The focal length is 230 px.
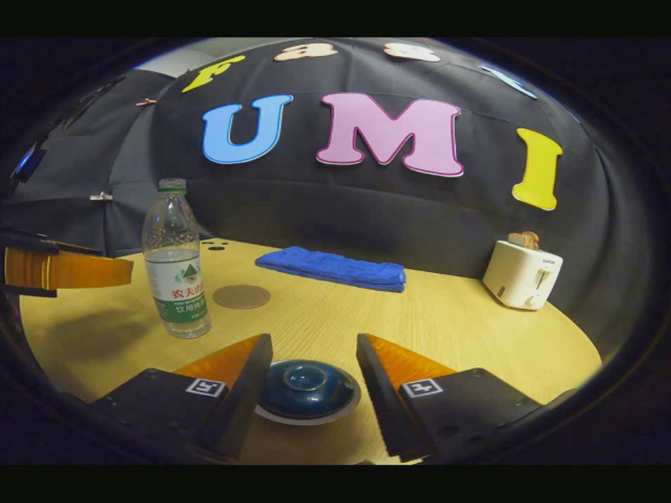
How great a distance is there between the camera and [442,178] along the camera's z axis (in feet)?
1.626

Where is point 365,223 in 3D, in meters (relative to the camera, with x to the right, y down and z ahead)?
(0.080, -0.086, 0.590)

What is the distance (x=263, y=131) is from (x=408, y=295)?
61.7cm

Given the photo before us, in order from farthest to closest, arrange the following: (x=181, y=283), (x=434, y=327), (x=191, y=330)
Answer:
1. (x=434, y=327)
2. (x=191, y=330)
3. (x=181, y=283)

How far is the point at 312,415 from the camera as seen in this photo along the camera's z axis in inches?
4.42

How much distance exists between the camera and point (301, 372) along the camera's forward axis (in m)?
0.139

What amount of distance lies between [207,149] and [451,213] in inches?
30.16

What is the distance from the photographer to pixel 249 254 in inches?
23.70

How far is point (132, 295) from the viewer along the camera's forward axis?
0.282m

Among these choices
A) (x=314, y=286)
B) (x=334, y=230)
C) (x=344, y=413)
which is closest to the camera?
(x=344, y=413)

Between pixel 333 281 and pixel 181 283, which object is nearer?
pixel 181 283

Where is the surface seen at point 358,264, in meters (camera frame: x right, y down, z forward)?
(0.057, 0.036, 0.553)

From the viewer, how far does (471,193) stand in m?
0.488

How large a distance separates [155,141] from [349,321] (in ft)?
3.425

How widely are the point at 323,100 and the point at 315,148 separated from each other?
17.1cm

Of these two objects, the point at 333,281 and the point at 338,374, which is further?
the point at 333,281

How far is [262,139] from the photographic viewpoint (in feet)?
1.775

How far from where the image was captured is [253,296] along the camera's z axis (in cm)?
37.1

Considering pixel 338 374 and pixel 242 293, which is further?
pixel 242 293

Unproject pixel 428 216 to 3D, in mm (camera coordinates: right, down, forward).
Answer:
(243, -105, 543)

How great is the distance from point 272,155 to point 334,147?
0.178 metres

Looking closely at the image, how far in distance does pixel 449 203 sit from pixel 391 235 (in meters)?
0.186

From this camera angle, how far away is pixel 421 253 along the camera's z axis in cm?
58.7
